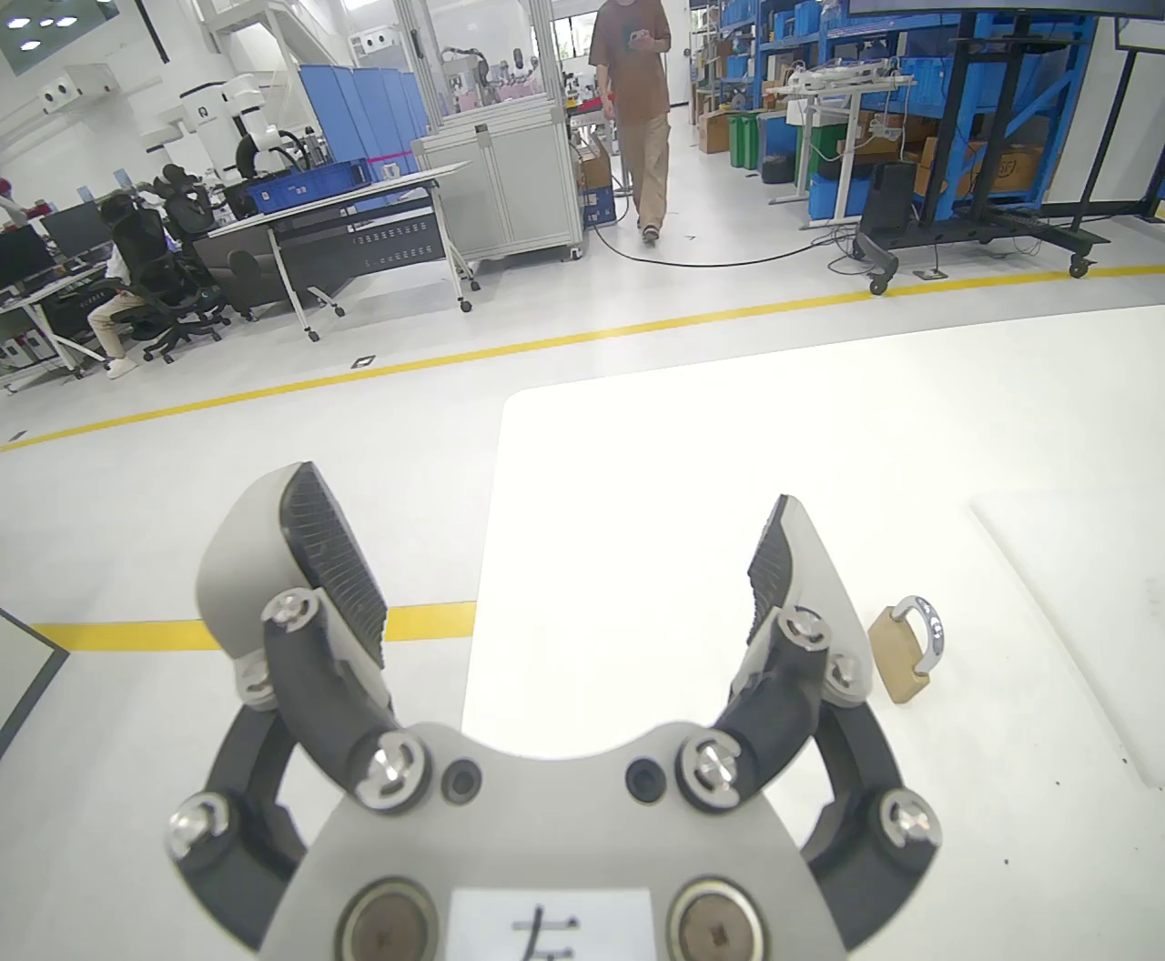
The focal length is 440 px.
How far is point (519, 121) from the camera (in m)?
2.501
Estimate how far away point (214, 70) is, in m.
4.568
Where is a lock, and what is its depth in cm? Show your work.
Position in the image: (904, 665)
Opposite edges: (889, 607), (928, 683)
Span in the image = √((928 − 889)² + (683 − 607)²) = 85 px
Actual span ≈ 4.2 cm
Depth = focal length × actual span / span in the image = 440 × 4.2 / 85 = 21.7 cm
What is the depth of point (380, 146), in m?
5.833
